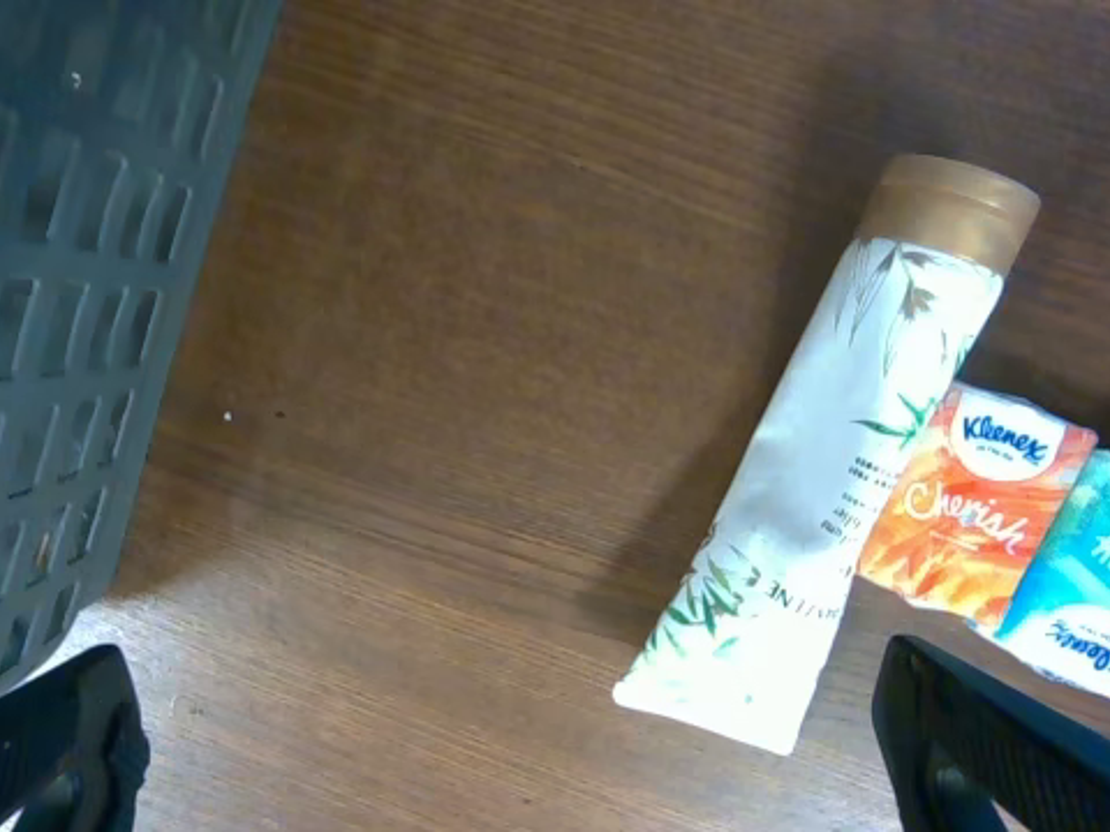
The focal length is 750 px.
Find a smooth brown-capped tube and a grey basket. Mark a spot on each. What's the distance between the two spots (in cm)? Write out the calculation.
Smooth brown-capped tube: at (949, 206), depth ~ 23.0 cm
Grey basket: at (8, 130), depth ~ 16.3 cm
Offset across the image ~ 24.6 cm
Depth offset = 23.0 - 16.3 = 6.7 cm
Distance = sqrt(offset across the image**2 + depth offset**2) = sqrt(24.6**2 + 6.7**2) = 25.5 cm
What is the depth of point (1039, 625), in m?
0.25
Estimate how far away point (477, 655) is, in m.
0.30
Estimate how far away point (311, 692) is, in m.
0.31
